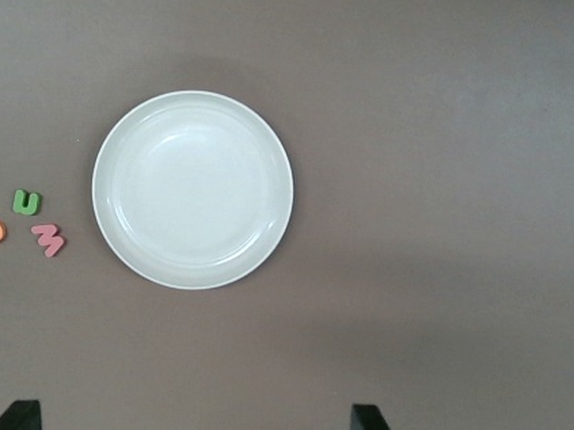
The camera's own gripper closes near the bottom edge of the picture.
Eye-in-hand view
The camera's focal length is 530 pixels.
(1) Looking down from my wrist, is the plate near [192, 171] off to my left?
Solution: yes
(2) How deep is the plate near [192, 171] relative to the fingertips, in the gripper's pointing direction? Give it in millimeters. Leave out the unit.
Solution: 381
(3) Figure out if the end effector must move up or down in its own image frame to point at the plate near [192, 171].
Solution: up
